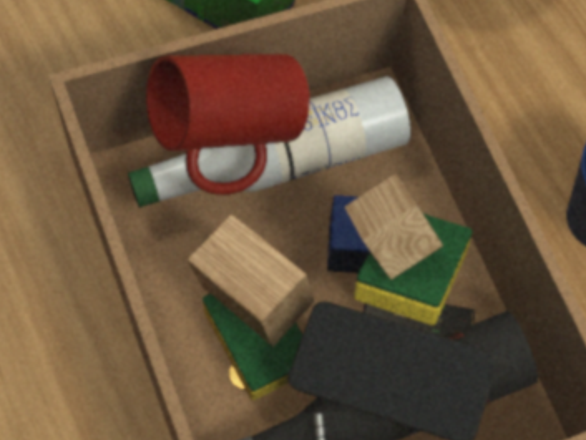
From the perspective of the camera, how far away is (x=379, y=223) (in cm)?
80.6

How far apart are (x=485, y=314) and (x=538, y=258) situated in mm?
111

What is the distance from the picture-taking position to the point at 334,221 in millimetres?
901

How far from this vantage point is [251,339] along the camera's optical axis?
873 millimetres

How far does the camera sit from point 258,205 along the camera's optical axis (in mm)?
958

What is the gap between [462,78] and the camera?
88.3 cm

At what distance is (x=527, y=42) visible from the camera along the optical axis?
1.047m

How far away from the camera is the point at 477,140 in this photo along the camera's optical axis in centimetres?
87.6

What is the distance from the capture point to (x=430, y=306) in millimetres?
817

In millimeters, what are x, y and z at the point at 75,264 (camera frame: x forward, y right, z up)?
(930, -175, -37)

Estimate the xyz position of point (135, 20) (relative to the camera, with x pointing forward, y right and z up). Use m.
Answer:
(1.033, -0.140, 0.177)

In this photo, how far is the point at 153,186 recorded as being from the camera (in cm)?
91.3

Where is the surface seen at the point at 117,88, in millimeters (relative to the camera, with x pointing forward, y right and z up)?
(897, -136, 101)

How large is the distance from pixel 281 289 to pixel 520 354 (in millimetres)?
182
